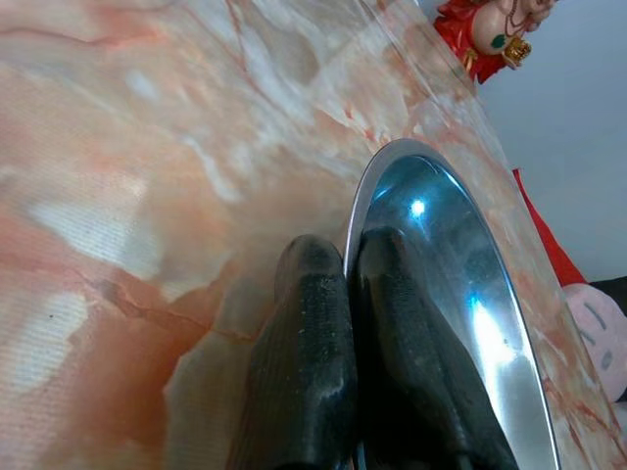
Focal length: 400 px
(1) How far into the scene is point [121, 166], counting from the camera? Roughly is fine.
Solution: 129 mm
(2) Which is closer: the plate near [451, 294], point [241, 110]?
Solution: Point [241, 110]
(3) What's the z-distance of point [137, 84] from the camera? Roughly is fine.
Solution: 151 mm
